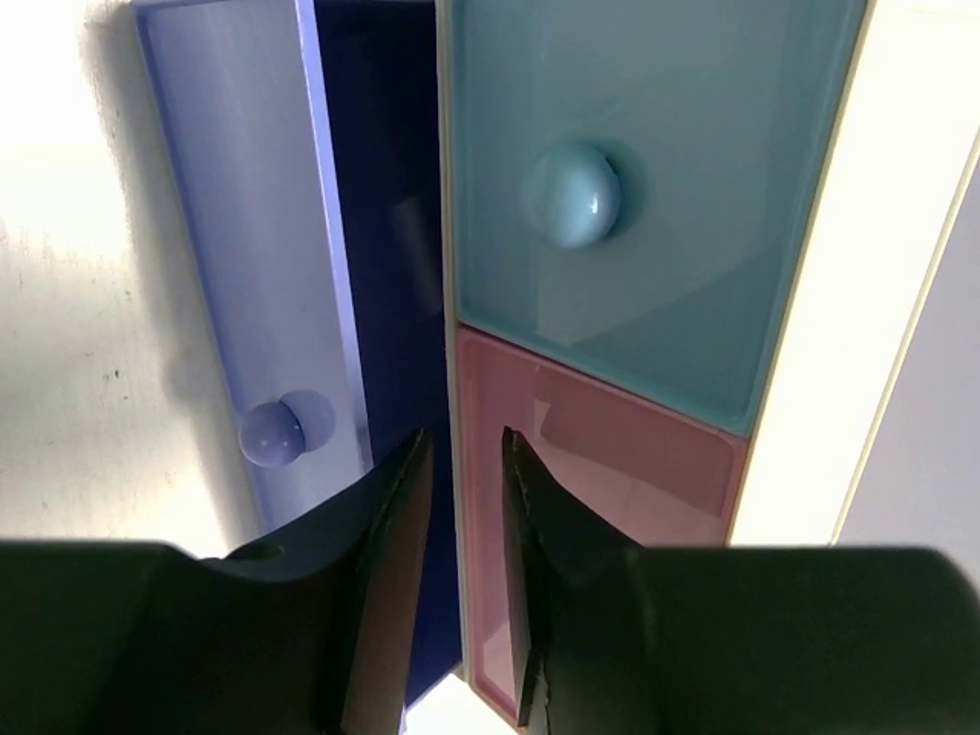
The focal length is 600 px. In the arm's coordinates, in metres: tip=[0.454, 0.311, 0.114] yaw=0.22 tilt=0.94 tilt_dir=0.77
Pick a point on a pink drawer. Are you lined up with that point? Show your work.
Pink drawer: pixel (659, 473)
Going straight down, the gripper lands at: (411, 417)
Error right in the picture ≈ 0.011 m
Error up in the picture ≈ 0.006 m (as if seen from straight overhead; perspective puts the point's pixel below the landing spot)
Picture right, in the arm's axes = (cos(yaw), sin(yaw)) = (cos(0.22), sin(0.22)) = (0.976, 0.218)
Picture up, in the arm's axes = (-sin(yaw), cos(yaw)) = (-0.218, 0.976)
Move = error right × picture right + error up × picture up = 0.011 × (0.976, 0.218) + 0.006 × (-0.218, 0.976) = (0.009, 0.008) m
Goal = tip + move = (0.454, 0.311) + (0.009, 0.008) = (0.463, 0.319) m
Distance to move = √(0.009² + 0.008²) = 0.012 m
Lined up (within 0.02 m)? 0.012 < 0.02, so yes
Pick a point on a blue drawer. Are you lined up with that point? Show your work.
Blue drawer: pixel (637, 149)
Going straight down, the gripper lands at: (411, 417)
Error right in the picture ≈ 0.007 m
Error up in the picture ≈ 0.070 m
Picture right, in the arm's axes = (cos(yaw), sin(yaw)) = (cos(0.22), sin(0.22)) = (0.976, 0.218)
Picture up, in the arm's axes = (-sin(yaw), cos(yaw)) = (-0.218, 0.976)
Move = error right × picture right + error up × picture up = 0.007 × (0.976, 0.218) + 0.070 × (-0.218, 0.976) = (-0.008, 0.070) m
Goal = tip + move = (0.454, 0.311) + (-0.008, 0.070) = (0.446, 0.381) m
Distance to move = √((-0.008)² + 0.070²) = 0.070 m
Lined up (within 0.02 m)? 0.070 ≥ 0.02, so no
